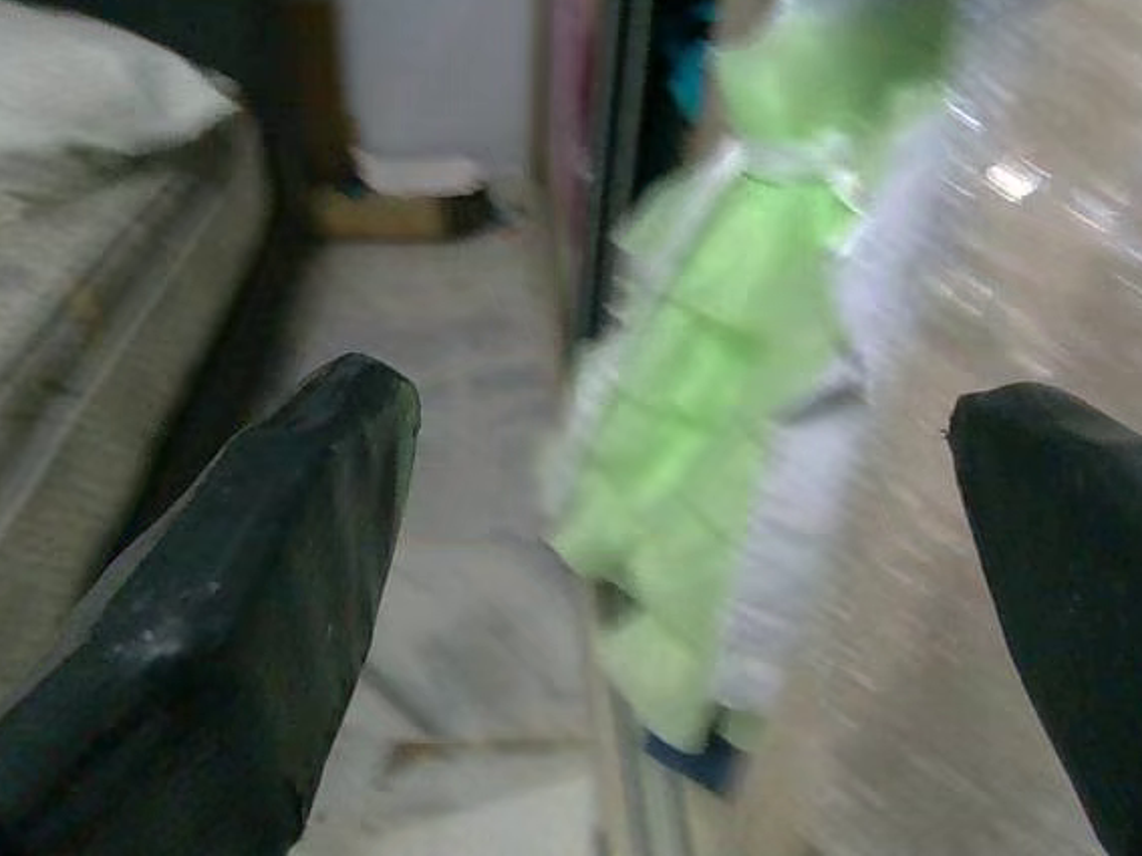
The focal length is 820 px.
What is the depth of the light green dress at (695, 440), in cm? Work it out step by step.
Physical size ≈ 55.7 cm
Endpoints: (624, 693), (815, 18)
Apparent size = √((815 − 624)² + (693 − 18)²) = 702 px
Depth = focal length × physical size ÷ apparent size = 820 × 55.7 ÷ 702 = 65.1 cm
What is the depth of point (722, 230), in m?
0.73
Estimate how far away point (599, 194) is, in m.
1.03
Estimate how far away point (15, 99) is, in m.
0.87
